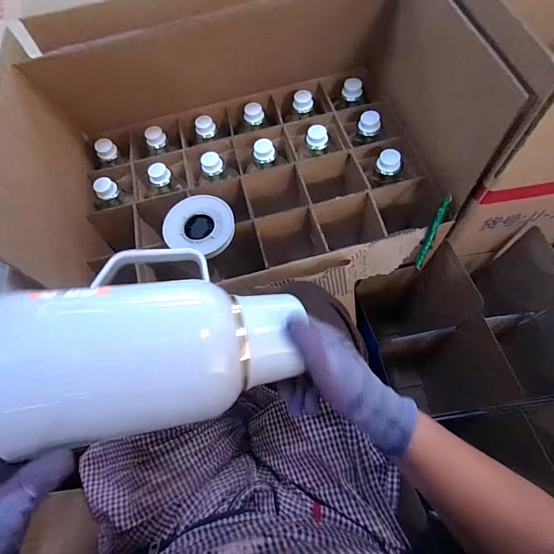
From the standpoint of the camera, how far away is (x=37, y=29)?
597mm

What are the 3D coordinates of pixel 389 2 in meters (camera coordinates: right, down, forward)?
(0.198, -0.483, 0.641)

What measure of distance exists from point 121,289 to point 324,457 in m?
0.301

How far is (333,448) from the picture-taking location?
1.290 feet

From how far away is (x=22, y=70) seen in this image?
0.595 meters

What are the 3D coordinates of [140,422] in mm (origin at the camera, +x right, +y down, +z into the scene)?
(-100, 107, 238)

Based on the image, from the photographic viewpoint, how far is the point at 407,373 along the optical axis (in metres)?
0.839

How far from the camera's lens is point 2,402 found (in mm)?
204

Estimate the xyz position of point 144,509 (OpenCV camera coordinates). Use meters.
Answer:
(-0.162, 0.286, 0.392)

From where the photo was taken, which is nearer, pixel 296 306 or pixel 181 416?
pixel 181 416

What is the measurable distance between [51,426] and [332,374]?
21.2cm

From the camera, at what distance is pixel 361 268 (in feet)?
1.996

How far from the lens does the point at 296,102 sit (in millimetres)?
769

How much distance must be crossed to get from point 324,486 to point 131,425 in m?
0.259

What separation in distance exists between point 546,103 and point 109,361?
0.518 metres

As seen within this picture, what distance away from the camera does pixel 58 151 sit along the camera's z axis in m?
0.638

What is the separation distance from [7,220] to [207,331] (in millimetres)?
383

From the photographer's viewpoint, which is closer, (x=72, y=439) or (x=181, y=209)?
(x=72, y=439)

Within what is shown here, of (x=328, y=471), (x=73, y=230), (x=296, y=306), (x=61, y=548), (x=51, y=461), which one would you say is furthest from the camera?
(x=73, y=230)

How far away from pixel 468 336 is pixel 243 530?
46.7 cm

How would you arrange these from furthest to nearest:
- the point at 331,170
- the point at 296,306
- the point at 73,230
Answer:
the point at 331,170
the point at 73,230
the point at 296,306

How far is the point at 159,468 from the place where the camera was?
409 mm

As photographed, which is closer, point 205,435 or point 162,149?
point 205,435
